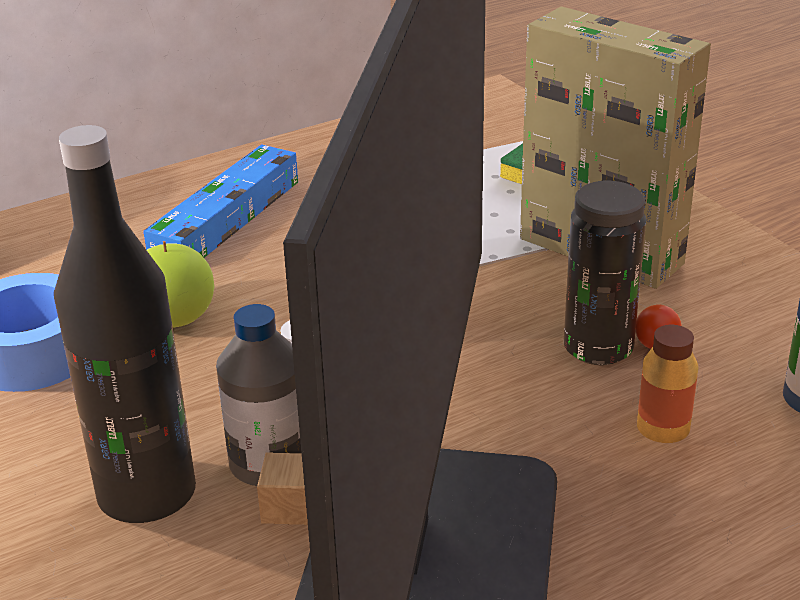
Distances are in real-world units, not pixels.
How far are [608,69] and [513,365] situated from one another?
0.272 m

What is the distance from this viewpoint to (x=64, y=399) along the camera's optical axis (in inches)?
42.13

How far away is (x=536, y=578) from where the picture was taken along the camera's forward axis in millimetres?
873

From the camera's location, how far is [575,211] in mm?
1032

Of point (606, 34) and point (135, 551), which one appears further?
point (606, 34)

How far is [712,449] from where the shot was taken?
997 mm

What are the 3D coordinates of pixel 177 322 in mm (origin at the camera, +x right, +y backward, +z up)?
(-199, -1131, -20)

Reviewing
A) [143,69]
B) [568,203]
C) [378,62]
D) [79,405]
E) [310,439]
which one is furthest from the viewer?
[143,69]

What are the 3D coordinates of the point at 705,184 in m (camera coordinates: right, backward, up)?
(0.664, -2.746, 0.251)

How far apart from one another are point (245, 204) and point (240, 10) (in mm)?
511

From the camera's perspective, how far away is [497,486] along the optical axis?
0.952m

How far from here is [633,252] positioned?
1.029 m

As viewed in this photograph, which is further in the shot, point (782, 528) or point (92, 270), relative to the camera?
point (782, 528)

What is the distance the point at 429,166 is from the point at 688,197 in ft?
1.700

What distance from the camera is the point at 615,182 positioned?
1047 mm

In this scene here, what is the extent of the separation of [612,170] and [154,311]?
0.482 metres

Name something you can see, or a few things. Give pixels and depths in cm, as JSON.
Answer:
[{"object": "bottle", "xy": [257, 393], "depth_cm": 92.3}, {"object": "block", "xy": [282, 489], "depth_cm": 91.7}]

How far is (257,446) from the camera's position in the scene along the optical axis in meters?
0.951
